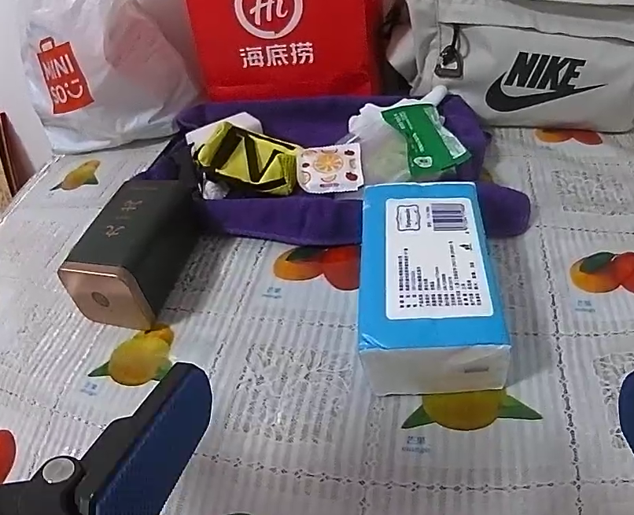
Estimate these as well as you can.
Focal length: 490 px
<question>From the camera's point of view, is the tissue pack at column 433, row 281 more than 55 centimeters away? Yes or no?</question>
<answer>No.</answer>
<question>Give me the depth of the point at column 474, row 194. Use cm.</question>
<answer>35.7 centimeters.</answer>
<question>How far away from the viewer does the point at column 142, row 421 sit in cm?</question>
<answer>9.1 centimeters.</answer>
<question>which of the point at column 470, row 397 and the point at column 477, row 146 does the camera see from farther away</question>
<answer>The point at column 477, row 146.</answer>
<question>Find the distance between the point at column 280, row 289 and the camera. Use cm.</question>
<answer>39.8 centimeters.</answer>
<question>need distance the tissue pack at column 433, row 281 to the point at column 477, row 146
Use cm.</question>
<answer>22.1 centimeters.</answer>
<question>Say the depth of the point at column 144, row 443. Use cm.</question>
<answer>8.6 centimeters.</answer>
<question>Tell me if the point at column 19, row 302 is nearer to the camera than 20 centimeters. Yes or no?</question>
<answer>No.</answer>
